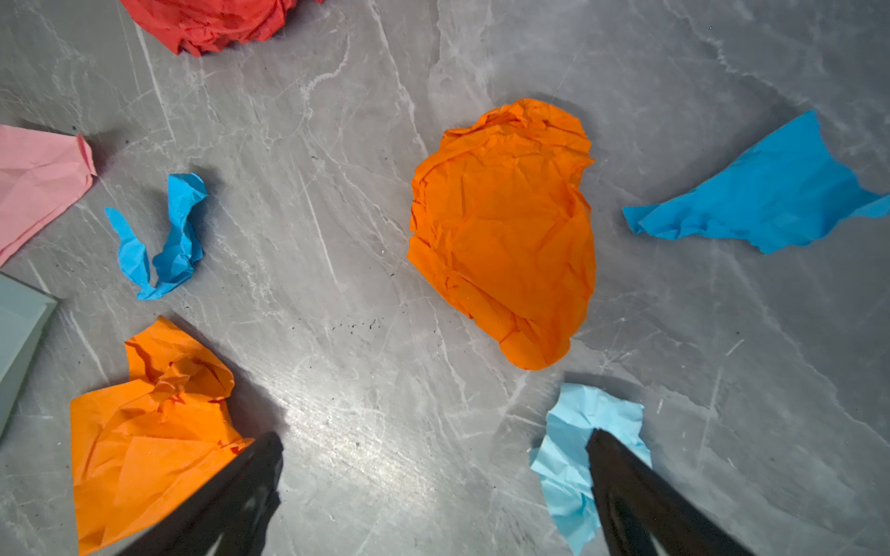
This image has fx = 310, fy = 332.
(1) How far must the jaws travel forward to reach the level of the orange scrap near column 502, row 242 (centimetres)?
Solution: In the gripper's forward direction, the gap from the tips to the orange scrap near column 502, row 242 measures 7.3 cm.
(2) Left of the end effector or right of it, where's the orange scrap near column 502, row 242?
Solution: The orange scrap near column 502, row 242 lies to the gripper's right.
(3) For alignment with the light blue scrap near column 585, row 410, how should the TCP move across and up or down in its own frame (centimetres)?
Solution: The sideways and vertical offset from the gripper's axis to the light blue scrap near column 585, row 410 is 7.8 cm to the right and 4.4 cm down.
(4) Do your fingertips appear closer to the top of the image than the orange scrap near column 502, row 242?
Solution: No.
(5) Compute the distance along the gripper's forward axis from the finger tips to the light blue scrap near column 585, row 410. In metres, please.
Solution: Counting only the direction the gripper points, the light blue scrap near column 585, row 410 is ahead of the jaw tips by 0.049 m.
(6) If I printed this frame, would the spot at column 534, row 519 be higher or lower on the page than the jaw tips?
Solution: The spot at column 534, row 519 is lower in the frame.
